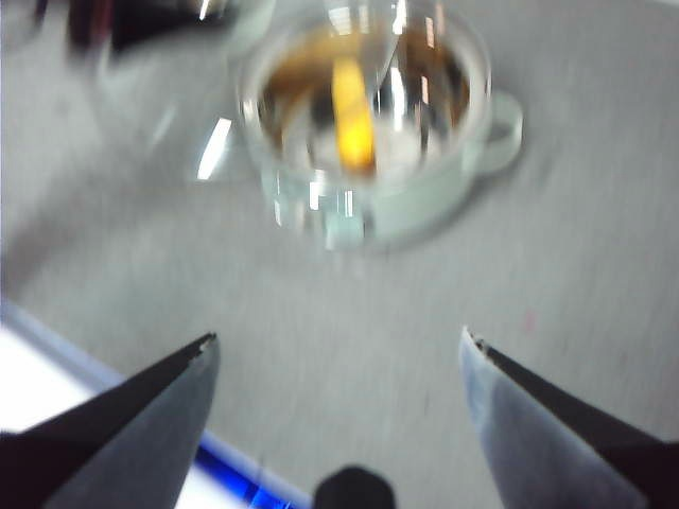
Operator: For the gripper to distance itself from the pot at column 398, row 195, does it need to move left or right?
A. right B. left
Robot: B. left
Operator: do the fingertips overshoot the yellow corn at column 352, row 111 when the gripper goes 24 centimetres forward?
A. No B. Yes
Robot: A. No
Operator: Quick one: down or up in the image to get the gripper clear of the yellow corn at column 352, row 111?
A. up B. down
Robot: B. down
